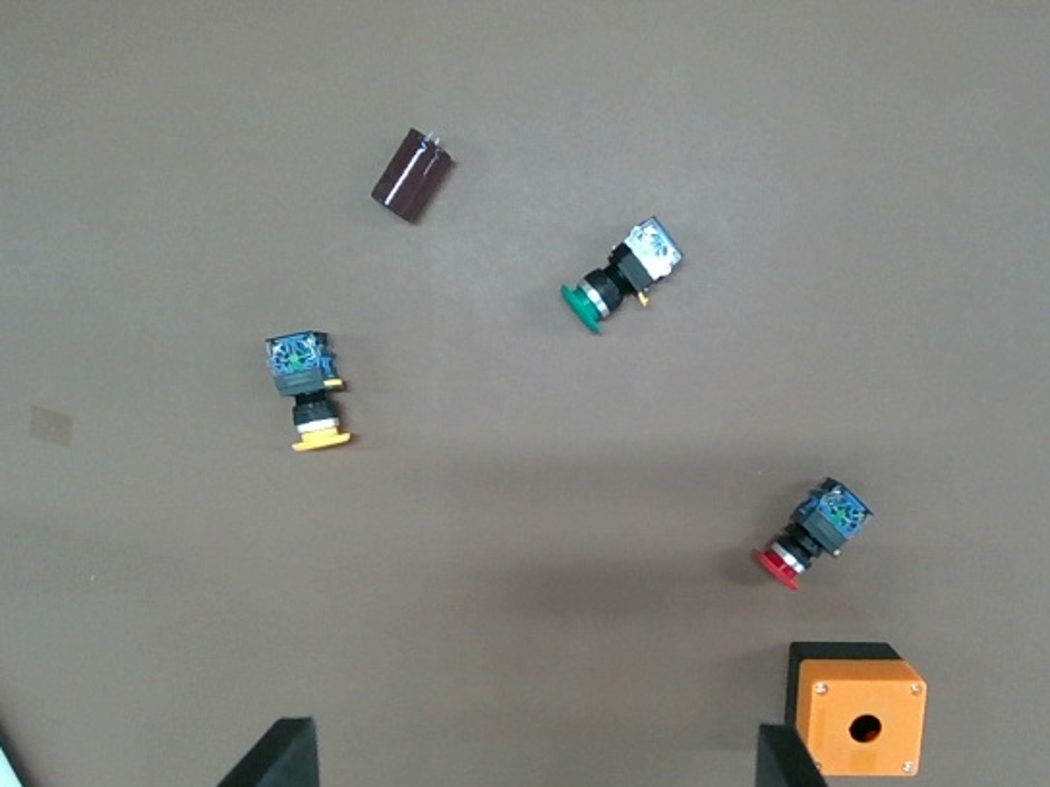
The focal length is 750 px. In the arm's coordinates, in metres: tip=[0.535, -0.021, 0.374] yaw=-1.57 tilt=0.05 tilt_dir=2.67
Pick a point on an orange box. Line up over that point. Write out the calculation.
Orange box: pixel (855, 700)
Where the gripper would land: (583, 466)
Error right in the picture ≈ 0.182 m
Error up in the picture ≈ -0.152 m
Picture right, in the arm's axes = (cos(yaw), sin(yaw)) = (cos(-1.57), sin(-1.57)) = (0.001, -1.000)
Picture up, in the arm's axes = (-sin(yaw), cos(yaw)) = (1.000, 0.001)
Move = error right × picture right + error up × picture up = 0.182 × (0.001, -1.000) + (-0.152) × (1.000, 0.001) = (-0.152, -0.182) m
Goal = tip + move = (0.535, -0.021) + (-0.152, -0.182) = (0.383, -0.203) m
Distance to move = √((-0.152)² + (-0.182)²) = 0.237 m
Lined up before the move (within 0.02 m)? 0.237 ≥ 0.02, so no
